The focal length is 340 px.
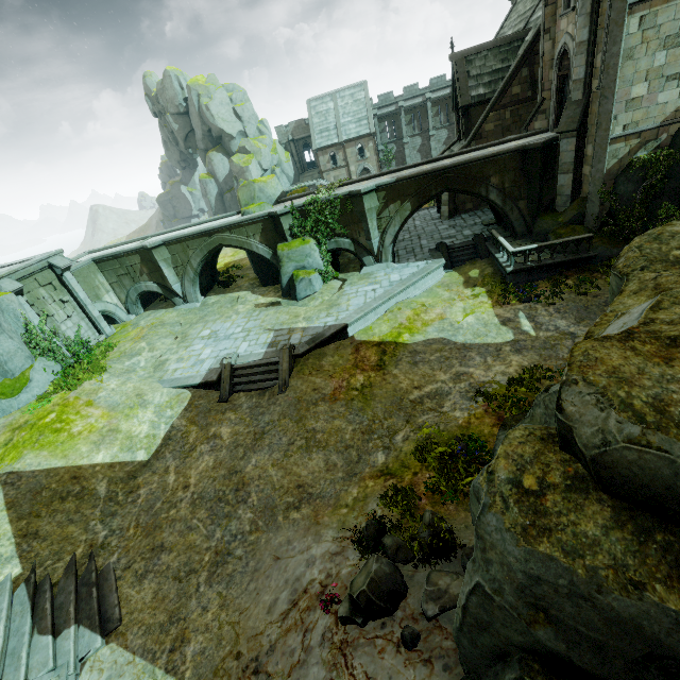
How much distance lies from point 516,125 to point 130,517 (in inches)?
1224

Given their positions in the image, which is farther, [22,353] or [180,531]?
[22,353]

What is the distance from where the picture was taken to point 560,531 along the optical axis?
8.75 feet

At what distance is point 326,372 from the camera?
602 inches

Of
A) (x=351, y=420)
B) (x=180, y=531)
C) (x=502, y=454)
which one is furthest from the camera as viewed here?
(x=351, y=420)

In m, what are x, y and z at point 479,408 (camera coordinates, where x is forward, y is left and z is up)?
(11.97, -4.92, -2.41)

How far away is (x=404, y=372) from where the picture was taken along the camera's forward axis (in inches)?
577

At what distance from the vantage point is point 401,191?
1961 cm

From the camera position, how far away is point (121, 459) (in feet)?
43.8

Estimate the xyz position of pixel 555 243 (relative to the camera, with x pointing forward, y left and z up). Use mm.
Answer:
(16578, -10491, 4689)

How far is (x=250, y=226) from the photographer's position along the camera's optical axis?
21.6 meters

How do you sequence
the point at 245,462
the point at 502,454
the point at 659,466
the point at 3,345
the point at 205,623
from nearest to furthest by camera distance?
the point at 659,466
the point at 502,454
the point at 205,623
the point at 245,462
the point at 3,345

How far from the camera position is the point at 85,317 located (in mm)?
22625

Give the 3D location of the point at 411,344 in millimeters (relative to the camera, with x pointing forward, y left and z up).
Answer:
(16016, -3378, -225)

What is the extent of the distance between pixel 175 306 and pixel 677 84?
29.6 metres

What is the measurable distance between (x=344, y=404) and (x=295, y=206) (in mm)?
12918

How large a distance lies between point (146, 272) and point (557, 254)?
25.8 meters

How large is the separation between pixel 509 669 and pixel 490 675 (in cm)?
60

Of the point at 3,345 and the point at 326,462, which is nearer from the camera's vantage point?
the point at 326,462

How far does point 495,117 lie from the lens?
23594mm

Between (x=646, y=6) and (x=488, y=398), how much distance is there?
16100 millimetres

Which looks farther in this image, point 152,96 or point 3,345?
point 152,96

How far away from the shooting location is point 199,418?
48.4 feet
